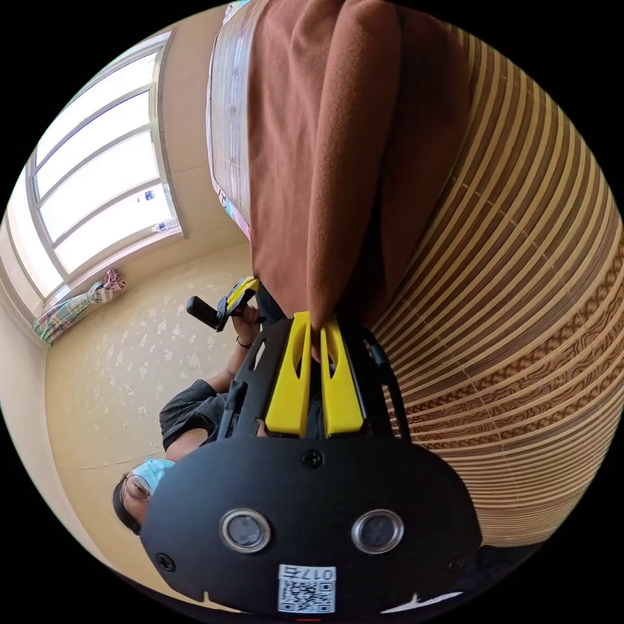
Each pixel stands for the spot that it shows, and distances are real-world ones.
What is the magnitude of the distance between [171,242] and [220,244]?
47.3 cm

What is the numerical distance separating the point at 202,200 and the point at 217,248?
51.1 centimetres

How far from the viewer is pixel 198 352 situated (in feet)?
3.452

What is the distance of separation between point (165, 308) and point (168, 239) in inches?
23.93

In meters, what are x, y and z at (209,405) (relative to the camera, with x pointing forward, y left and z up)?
(0.463, 0.301, -0.262)

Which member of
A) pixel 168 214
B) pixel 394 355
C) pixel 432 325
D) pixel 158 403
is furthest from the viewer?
pixel 168 214

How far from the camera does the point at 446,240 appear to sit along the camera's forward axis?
81mm

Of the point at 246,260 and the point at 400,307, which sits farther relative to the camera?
the point at 246,260

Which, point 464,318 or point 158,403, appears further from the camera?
point 158,403

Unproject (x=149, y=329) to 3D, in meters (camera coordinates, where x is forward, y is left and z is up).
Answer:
(1.090, 1.255, -0.087)

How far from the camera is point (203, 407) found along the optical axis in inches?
17.87

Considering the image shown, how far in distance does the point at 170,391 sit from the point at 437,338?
132.4 centimetres

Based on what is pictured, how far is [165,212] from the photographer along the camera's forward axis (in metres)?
1.143

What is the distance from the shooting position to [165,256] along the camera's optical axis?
130.2cm

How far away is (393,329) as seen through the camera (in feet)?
0.475

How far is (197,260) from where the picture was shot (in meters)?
1.503

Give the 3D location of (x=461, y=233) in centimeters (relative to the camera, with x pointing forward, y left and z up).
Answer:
(7.2, -8.5, 4.7)

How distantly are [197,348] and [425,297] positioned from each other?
1.282m

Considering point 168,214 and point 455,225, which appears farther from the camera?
point 168,214

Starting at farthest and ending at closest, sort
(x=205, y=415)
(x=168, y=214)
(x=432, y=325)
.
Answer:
(x=168, y=214)
(x=205, y=415)
(x=432, y=325)

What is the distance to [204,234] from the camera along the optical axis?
54.24 inches

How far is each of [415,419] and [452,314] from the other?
117 millimetres

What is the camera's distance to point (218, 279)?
1412 mm
